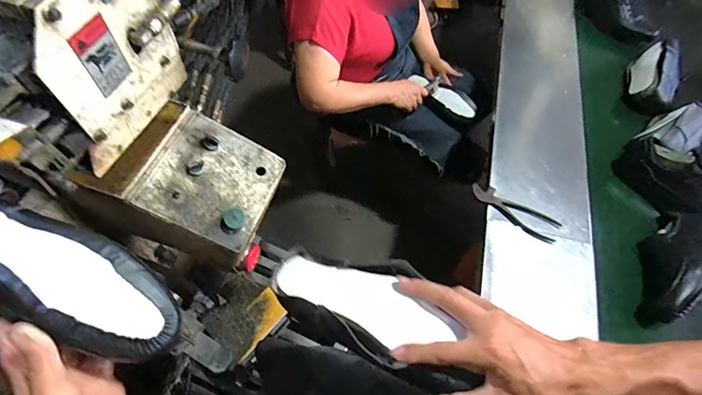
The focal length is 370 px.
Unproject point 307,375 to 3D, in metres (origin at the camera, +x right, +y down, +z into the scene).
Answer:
(-0.067, 0.271, 0.563)

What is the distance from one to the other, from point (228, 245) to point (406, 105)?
66.8 centimetres

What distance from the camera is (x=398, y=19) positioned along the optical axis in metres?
1.041

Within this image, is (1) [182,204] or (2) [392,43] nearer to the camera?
(1) [182,204]

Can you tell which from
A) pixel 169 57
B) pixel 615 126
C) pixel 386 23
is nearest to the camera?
pixel 169 57

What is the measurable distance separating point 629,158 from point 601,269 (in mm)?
300

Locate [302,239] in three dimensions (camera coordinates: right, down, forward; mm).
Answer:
(-210, 179, 1588)

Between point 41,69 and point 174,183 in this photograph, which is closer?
point 41,69

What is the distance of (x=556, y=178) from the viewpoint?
0.865 m

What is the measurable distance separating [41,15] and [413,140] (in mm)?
964

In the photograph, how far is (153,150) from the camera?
0.699 metres

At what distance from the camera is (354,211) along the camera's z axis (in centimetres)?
152.8

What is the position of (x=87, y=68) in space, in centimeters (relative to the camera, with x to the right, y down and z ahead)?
(-30.8, -15.0, 43.0)

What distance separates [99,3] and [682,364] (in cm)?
69.6

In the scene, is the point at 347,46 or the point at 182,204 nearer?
the point at 182,204

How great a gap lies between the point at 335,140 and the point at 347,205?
32.1cm

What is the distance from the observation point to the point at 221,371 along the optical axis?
2.027 feet

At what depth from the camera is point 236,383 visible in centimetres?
61.8

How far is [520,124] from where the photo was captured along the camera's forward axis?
0.949 m

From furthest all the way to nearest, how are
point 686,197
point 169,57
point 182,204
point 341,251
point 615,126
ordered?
point 341,251 → point 615,126 → point 686,197 → point 182,204 → point 169,57

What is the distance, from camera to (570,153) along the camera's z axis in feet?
2.988

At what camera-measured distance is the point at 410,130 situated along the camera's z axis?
1214mm

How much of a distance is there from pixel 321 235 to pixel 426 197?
50.7 centimetres
